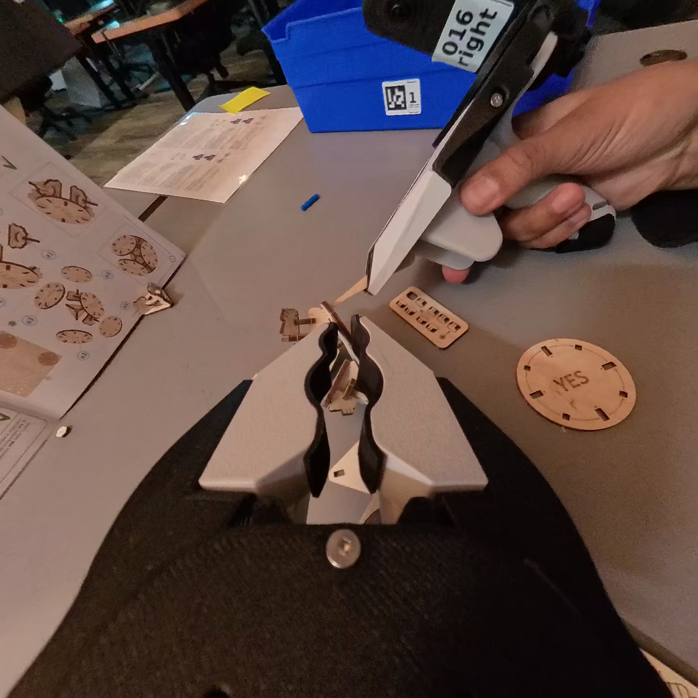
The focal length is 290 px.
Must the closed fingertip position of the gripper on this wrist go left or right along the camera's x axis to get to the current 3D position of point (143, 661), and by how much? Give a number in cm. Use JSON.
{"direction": "left", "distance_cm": 2.7}

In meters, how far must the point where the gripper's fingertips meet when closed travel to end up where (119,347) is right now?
0.238

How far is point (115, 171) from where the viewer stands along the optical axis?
8.213 feet

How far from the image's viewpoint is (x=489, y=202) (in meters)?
0.148

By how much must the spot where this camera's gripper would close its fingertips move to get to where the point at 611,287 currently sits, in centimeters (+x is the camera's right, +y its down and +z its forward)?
(16.2, -2.3, 2.8)

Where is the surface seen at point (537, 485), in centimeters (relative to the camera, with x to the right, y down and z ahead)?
(4.2, 3.0, 6.4)

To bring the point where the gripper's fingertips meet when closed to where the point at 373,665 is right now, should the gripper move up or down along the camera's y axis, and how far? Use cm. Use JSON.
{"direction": "down", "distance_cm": 5.6}

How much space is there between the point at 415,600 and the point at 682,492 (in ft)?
0.522

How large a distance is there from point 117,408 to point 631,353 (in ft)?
1.133

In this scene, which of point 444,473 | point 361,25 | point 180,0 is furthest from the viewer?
point 180,0

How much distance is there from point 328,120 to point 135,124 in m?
4.023

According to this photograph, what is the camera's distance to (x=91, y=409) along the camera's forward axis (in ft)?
0.773

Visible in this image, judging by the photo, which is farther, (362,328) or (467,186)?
(467,186)

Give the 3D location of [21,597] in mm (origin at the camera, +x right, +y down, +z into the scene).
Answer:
(-194, 147, 174)

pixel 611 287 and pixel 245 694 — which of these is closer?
pixel 245 694

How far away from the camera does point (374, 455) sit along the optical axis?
71 millimetres

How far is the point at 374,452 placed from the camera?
7.2 cm

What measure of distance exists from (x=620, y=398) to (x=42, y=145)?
0.420 metres

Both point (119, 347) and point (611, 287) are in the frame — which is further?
point (119, 347)

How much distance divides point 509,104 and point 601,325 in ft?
0.421

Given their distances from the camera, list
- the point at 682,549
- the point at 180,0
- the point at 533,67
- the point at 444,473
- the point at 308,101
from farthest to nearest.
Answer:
the point at 180,0
the point at 308,101
the point at 533,67
the point at 682,549
the point at 444,473

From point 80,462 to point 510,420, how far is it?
29.0 centimetres

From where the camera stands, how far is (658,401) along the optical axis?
145 millimetres

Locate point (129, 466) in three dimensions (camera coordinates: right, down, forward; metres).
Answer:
(-0.151, 0.081, 0.201)

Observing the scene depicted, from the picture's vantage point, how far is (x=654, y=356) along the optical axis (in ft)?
0.512

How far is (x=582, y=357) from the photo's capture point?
16.2 centimetres

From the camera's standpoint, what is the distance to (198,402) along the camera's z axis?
8.41 inches
